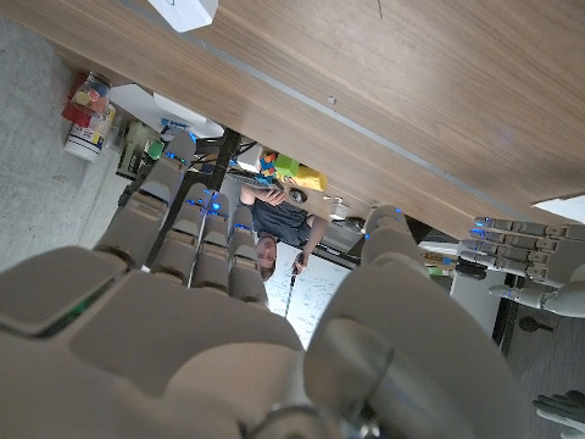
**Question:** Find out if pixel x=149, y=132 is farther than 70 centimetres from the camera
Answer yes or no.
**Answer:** yes

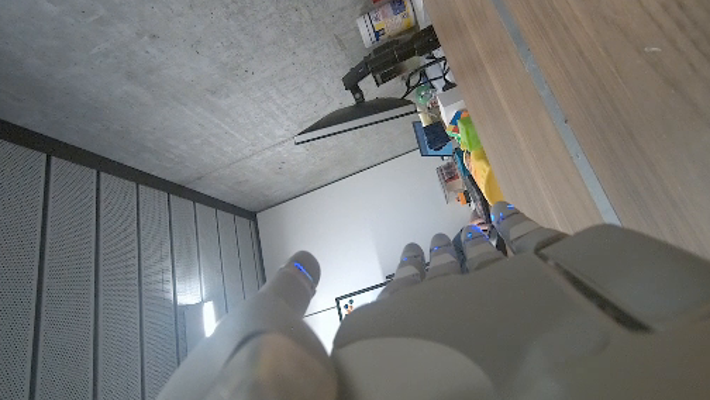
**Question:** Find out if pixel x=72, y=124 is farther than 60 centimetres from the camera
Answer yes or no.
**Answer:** yes

